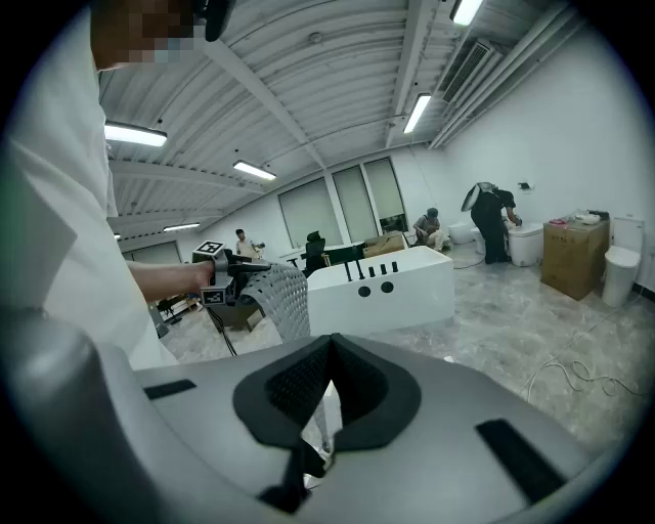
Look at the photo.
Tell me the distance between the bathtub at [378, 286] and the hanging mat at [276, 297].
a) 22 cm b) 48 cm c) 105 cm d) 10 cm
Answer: c
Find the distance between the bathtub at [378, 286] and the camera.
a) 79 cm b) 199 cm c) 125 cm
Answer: c
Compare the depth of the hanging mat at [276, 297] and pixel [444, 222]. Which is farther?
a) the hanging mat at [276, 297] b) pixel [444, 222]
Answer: b
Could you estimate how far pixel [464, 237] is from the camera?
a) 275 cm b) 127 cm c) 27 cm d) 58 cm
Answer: a
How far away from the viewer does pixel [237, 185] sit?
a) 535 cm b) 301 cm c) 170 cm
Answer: b
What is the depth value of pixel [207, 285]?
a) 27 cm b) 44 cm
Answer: a
